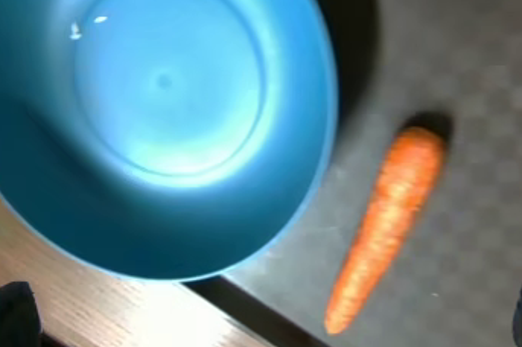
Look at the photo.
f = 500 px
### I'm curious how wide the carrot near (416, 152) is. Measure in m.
~0.023 metres

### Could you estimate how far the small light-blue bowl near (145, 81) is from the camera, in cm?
~28.3 centimetres

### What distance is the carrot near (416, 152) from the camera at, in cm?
~23.9 centimetres

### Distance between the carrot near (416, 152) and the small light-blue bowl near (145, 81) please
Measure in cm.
~15.4 centimetres

